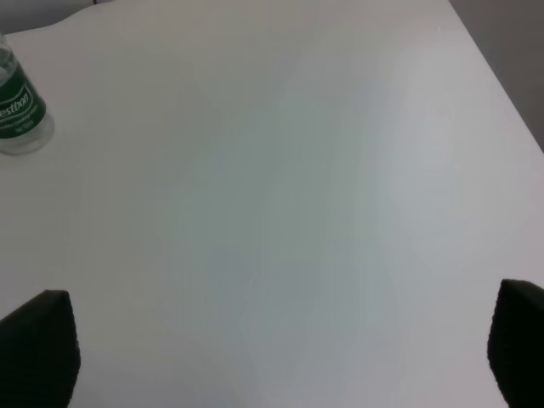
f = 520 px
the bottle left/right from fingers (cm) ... 17.8 left
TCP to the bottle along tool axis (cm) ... 29.0
